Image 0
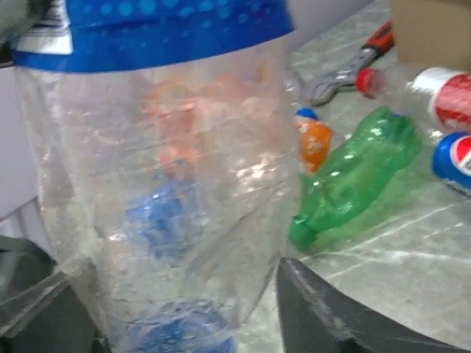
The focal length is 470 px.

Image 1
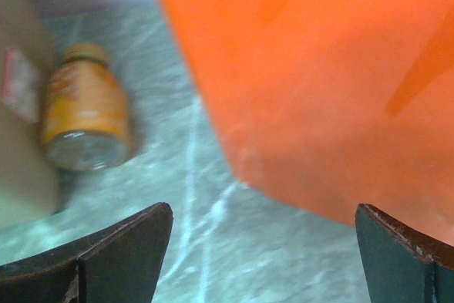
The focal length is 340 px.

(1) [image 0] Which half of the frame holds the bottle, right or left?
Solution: right
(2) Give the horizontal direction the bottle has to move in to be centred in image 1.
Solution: right
